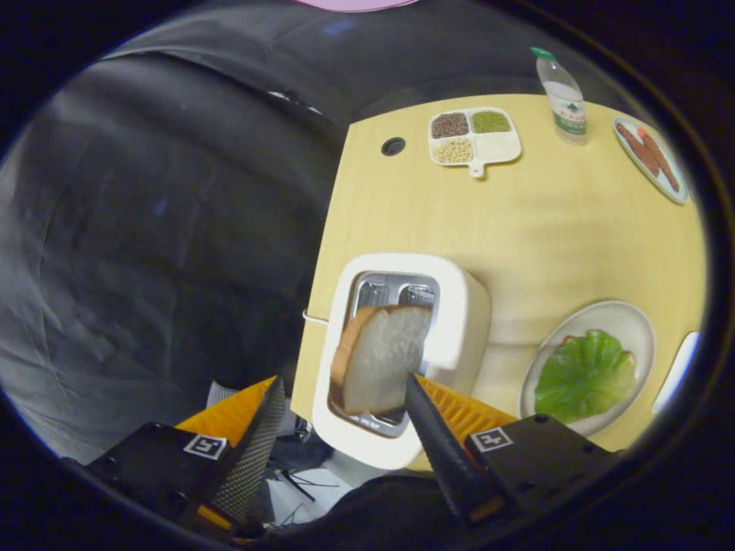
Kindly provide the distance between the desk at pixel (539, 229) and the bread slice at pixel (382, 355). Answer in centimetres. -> ~28.9 centimetres
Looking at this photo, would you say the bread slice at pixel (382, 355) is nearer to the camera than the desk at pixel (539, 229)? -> yes
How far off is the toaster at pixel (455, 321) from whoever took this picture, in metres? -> ~0.157 metres
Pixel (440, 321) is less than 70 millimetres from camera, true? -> no
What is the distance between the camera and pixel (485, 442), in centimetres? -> ~6.2 centimetres
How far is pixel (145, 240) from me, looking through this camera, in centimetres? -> ~35.8 centimetres
